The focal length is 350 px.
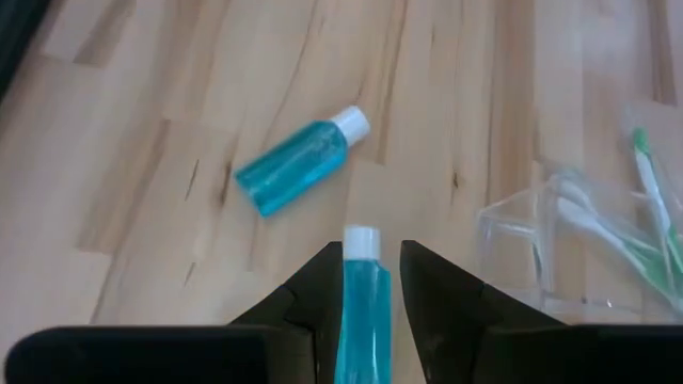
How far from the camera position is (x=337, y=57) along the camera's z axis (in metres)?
0.256

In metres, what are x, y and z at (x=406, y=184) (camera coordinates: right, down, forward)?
(0.043, -0.008, 0.238)

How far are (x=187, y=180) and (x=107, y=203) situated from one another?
48 millimetres

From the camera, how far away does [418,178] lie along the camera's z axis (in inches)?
9.47

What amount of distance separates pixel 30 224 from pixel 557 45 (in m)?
0.400

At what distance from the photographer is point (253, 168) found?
0.692 ft

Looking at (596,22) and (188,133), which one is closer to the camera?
(188,133)

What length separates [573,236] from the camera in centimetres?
24.5

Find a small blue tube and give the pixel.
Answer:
(362, 304)

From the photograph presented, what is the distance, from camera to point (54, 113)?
21.8 cm

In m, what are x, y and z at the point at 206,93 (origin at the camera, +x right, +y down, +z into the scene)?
(-0.094, -0.070, 0.235)

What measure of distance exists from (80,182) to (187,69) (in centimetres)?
9.9

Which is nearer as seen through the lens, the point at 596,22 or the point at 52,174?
the point at 52,174

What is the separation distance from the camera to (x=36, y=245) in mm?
197

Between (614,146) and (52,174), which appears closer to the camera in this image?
(52,174)

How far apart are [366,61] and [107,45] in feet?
0.593

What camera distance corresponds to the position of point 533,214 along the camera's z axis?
24.5 centimetres

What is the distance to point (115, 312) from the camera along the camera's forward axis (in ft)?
0.638
